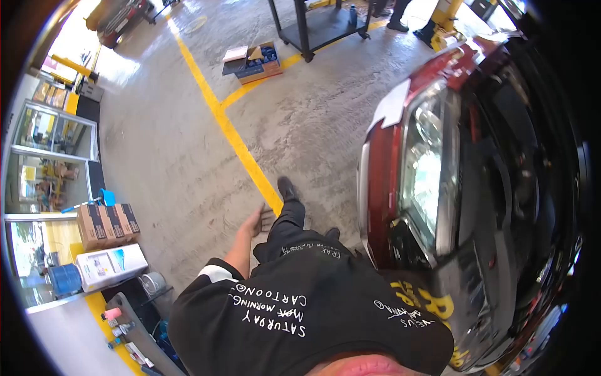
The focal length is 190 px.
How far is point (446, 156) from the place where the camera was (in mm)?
364

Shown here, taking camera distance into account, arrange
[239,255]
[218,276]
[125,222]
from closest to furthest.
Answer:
[218,276]
[239,255]
[125,222]

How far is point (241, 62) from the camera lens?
137.3 cm

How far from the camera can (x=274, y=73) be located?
1.505 metres

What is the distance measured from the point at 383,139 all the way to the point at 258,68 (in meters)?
1.320

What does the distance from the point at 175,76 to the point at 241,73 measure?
1.130m

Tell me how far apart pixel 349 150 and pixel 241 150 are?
89.1 cm

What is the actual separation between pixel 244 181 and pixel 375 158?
1.138m

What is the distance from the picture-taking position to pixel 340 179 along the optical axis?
1.470m

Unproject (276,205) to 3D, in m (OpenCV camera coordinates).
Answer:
(-0.151, 0.101, 1.451)

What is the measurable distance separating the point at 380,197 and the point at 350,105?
3.717 feet

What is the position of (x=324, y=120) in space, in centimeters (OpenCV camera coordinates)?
(22.6, -57.3, 147.9)

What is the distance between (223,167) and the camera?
62.00 inches

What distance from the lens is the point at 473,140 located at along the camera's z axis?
33.3cm

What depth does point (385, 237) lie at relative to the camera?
62.8 centimetres

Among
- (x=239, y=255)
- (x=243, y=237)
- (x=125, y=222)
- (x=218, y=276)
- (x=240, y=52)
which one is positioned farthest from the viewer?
(x=125, y=222)

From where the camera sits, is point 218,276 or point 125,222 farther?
point 125,222

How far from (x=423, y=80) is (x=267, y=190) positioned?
4.163 ft

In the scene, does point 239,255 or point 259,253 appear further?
point 259,253

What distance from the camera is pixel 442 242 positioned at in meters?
0.365

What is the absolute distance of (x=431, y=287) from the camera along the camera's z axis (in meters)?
0.388

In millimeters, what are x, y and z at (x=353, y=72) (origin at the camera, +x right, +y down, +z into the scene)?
(525, -1100, 1481)
